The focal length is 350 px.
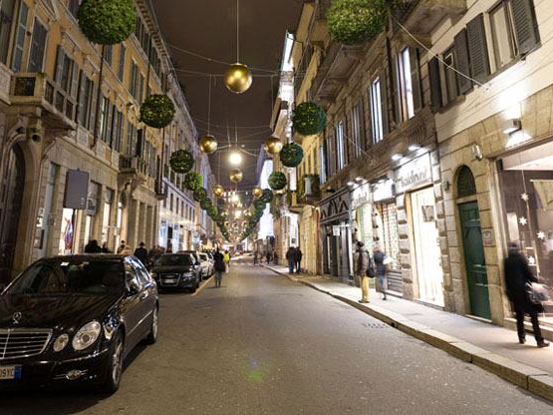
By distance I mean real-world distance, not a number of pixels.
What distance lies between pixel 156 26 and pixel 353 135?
60.9ft

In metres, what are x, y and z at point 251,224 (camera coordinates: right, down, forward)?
(-3.73, 2.38, 47.37)

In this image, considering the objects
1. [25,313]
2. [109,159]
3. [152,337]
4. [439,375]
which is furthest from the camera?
[109,159]

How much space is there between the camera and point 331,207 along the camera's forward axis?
2115cm

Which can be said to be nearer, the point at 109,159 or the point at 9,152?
the point at 9,152

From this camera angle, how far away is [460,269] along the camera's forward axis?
30.9 ft

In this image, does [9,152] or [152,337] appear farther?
[9,152]

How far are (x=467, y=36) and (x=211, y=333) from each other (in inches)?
363

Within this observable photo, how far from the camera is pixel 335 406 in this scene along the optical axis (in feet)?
12.3

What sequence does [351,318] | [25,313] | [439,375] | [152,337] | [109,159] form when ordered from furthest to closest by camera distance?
[109,159], [351,318], [152,337], [439,375], [25,313]

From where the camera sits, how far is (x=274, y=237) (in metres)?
53.9

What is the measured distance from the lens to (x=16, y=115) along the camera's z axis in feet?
33.6

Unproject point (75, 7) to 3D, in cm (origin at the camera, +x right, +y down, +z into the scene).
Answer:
(-897, -884, 1454)

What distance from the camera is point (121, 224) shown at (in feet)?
70.5

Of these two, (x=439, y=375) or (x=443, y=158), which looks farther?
(x=443, y=158)

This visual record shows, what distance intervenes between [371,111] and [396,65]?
2.44m

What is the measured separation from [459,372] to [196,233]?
4751 cm

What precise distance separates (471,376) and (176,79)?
112 feet

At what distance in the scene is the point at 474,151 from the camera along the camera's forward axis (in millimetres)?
8687

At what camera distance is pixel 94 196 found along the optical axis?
17.0 m

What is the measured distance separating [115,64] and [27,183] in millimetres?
10440

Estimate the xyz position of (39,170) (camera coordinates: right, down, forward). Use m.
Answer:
(-8.57, -1.34, 11.67)

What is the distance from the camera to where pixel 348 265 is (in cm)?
1856
